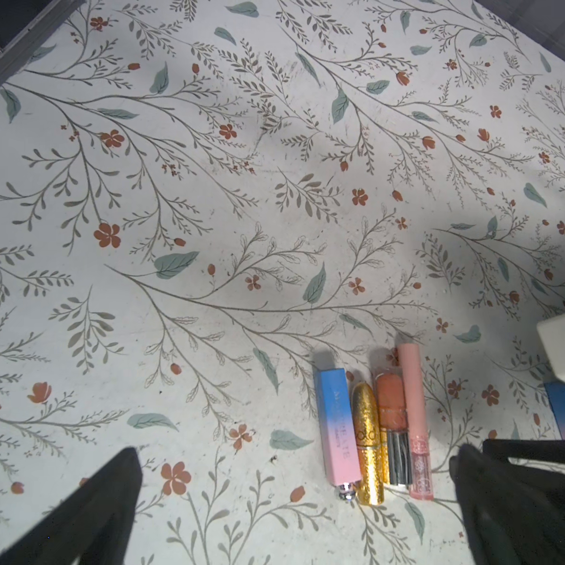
distance, fingertips to the gold lipstick seen at (368, 495) ... 15.7 cm.
